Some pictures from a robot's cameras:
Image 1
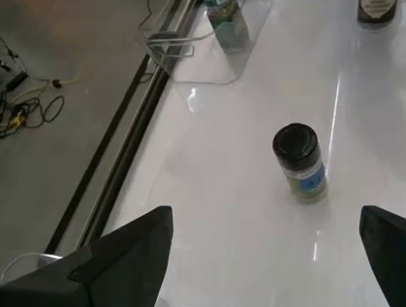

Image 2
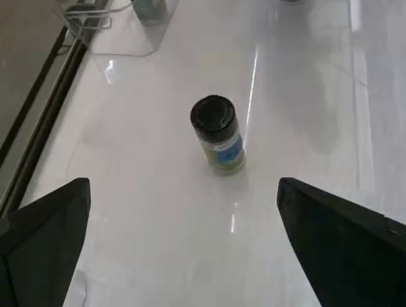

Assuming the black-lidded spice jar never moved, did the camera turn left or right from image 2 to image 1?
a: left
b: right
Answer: a: left
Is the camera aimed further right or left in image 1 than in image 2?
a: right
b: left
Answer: b: left
